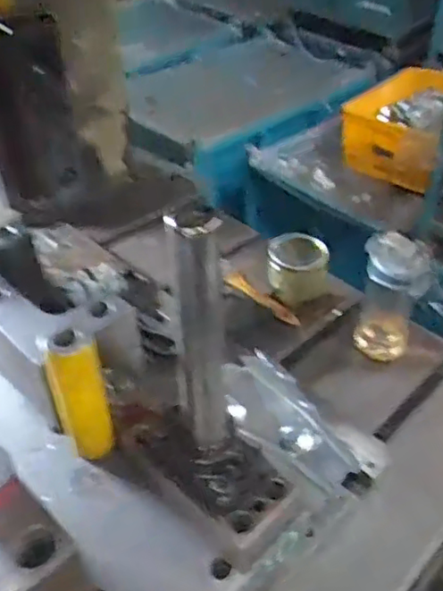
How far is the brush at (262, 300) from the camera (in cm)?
85.4
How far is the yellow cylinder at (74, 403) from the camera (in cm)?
52.8
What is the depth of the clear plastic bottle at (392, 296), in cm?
81.0
